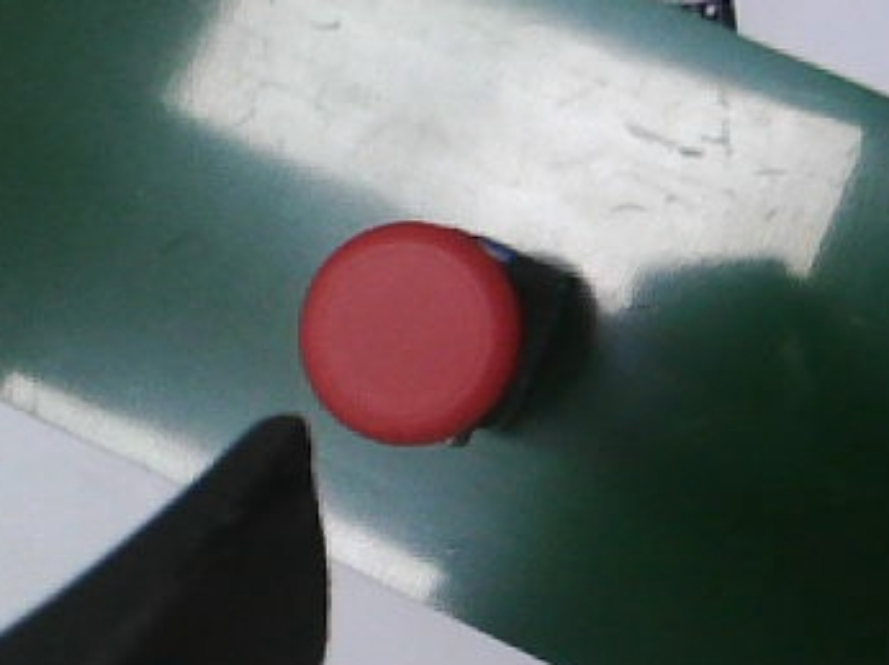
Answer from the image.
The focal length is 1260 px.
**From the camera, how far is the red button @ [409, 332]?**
I'd say 179 millimetres.

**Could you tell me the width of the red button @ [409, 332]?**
Roughly 31 millimetres.

